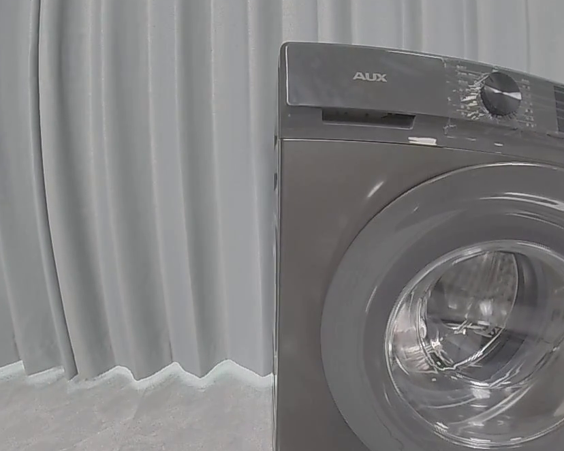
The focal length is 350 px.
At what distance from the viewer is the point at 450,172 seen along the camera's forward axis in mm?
437

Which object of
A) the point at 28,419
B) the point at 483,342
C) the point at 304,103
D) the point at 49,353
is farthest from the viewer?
the point at 49,353

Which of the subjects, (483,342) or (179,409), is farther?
(179,409)

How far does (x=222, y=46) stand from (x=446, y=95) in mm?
679

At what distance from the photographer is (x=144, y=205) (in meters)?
0.99

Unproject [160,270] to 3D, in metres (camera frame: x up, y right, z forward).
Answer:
(-0.133, -0.369, 1.036)

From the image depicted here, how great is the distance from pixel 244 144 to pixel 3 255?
31.74 inches

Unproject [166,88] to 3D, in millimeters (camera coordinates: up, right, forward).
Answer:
(373, -302, 909)

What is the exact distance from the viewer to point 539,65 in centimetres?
101.0

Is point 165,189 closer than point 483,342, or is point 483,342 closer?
point 483,342

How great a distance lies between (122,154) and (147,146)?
0.08 meters

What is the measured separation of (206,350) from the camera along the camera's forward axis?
1050 millimetres

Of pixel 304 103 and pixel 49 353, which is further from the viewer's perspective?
pixel 49 353

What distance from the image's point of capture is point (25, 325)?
37.56 inches

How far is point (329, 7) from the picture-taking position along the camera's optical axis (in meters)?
0.88

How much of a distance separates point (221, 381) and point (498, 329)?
842 mm

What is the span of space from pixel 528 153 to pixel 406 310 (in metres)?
0.29

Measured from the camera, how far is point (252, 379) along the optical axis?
1056 millimetres

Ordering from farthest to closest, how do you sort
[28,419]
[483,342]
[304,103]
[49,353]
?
1. [49,353]
2. [28,419]
3. [483,342]
4. [304,103]

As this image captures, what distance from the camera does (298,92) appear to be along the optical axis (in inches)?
16.95

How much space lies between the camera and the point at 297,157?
0.46 metres

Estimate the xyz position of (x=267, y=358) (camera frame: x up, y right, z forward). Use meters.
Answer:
(-0.393, -0.041, 1.002)

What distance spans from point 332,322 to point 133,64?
0.88 metres
